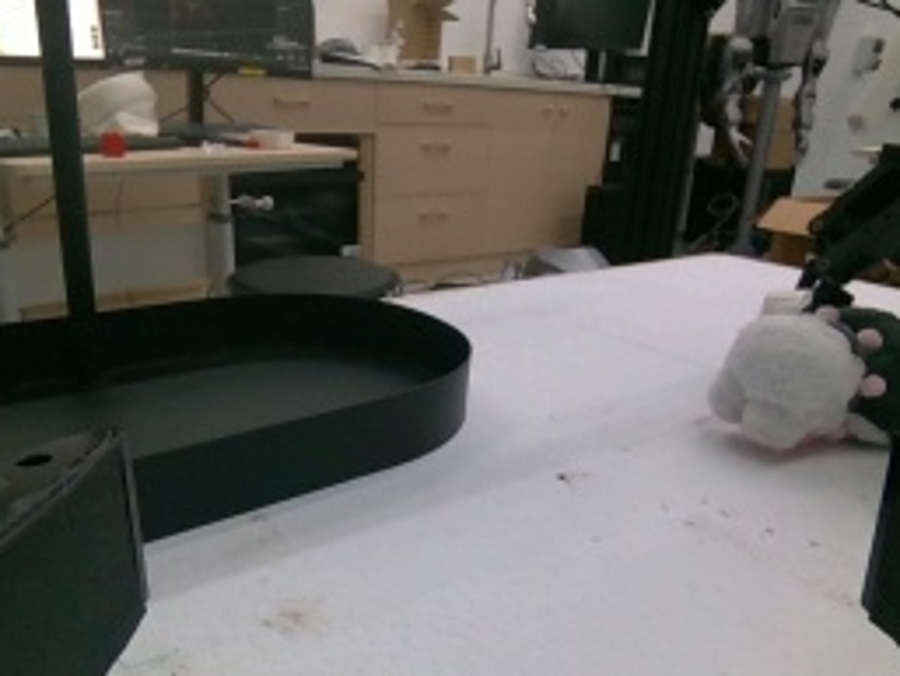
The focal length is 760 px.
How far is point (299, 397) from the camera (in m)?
0.36
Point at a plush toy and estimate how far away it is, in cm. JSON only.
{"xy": [831, 376], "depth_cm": 30.1}
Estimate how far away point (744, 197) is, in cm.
343.4
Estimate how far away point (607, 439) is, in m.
0.33
